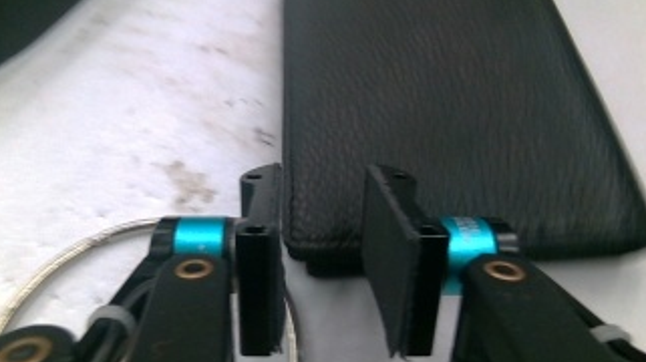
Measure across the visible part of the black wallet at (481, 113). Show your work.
Actual span ≈ 9.9 cm
Edges: (284, 113), (606, 113)
Apparent span = 606 - 284 = 322 px
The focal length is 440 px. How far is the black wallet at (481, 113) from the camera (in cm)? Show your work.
Distance from the camera = focal length × actual span / apparent span = 440 × 9.9 / 322 = 13.5 cm
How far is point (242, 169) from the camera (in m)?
0.146
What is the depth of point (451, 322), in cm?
10.3
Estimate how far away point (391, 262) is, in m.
0.083
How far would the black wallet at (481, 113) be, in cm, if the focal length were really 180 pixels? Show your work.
Distance from the camera = focal length × actual span / apparent span = 180 × 9.9 / 322 = 5.5 cm
